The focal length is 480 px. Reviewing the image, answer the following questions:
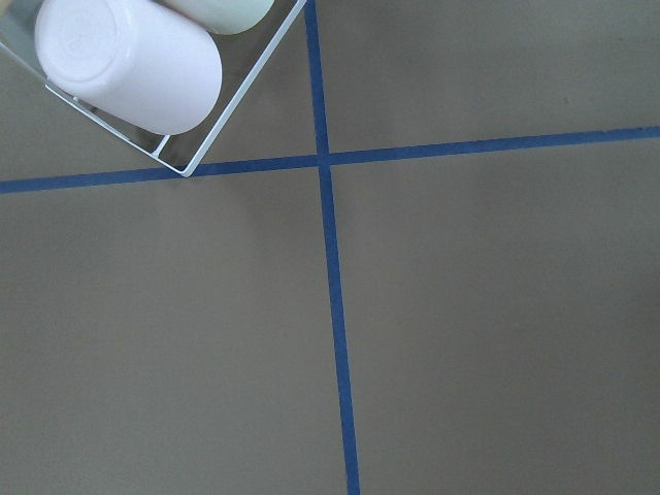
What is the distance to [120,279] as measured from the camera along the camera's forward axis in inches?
15.17

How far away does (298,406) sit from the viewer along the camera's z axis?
1.258 ft

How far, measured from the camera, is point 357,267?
39.0 cm

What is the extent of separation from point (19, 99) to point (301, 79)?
0.232 m

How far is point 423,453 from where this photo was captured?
15.12 inches

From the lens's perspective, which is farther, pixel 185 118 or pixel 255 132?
pixel 255 132

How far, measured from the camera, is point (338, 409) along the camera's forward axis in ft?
1.260

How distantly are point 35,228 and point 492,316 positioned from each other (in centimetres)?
37.6

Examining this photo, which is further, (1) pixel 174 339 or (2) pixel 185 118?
(1) pixel 174 339

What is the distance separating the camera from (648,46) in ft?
1.317

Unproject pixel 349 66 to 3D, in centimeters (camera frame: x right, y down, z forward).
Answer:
(1.5, -15.2, 39.7)

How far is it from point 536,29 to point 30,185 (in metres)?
0.437

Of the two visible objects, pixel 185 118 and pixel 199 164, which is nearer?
pixel 185 118

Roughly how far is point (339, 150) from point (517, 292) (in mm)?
186

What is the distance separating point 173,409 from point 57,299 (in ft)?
0.422

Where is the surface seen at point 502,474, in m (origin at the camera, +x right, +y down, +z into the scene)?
(0.138, 0.180, 0.384)

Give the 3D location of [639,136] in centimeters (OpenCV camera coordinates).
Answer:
(25.8, -9.5, 39.8)

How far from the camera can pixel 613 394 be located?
1.274 ft

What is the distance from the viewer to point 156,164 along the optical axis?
39.0 cm

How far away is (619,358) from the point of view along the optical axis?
390 mm

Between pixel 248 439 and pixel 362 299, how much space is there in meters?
0.144
